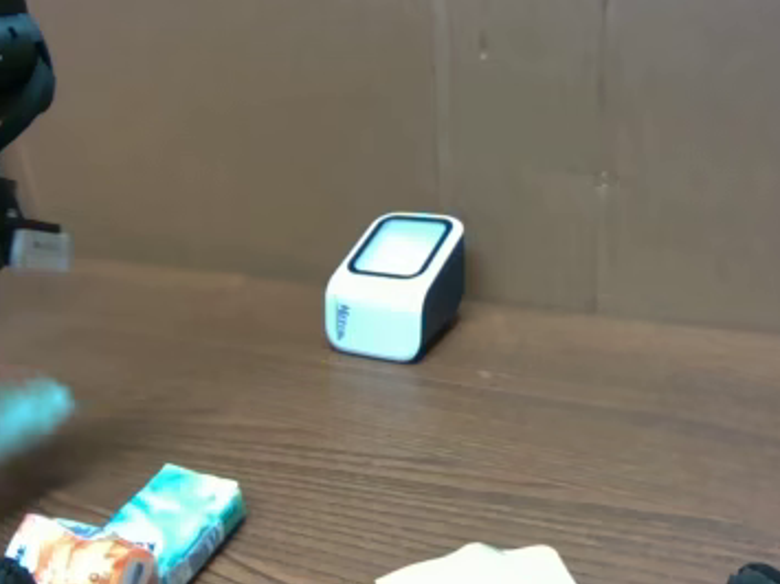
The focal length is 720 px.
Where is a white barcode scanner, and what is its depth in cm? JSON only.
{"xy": [394, 297], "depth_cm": 55.8}
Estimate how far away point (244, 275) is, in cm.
80.8
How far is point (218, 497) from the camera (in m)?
0.391
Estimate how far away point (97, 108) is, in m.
0.829
